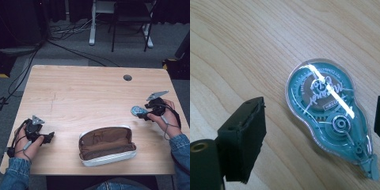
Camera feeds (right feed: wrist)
The camera is separated from the teal correction tape dispenser at (328, 115) by 11.7 centimeters.
Along the depth axis, the surface at (222, 85) lies beyond the surface at (240, 117) by 6.9 centimeters.
Of the surface at (266, 165) and the surface at (276, 65), nearest the camera position is the surface at (266, 165).
The distance between the camera and the surface at (213, 137) comes out to 13.1 centimeters.
The z-distance from the camera to the surface at (357, 36) is 15.0 centimeters.
The surface at (232, 85) lies at roughly 14.4 centimeters from the camera.
From the surface at (266, 165) to the teal correction tape dispenser at (328, 115) it is 5.5 centimeters.
The straight-line distance between the surface at (357, 36) and the surface at (222, 85) is 12.4 centimeters.
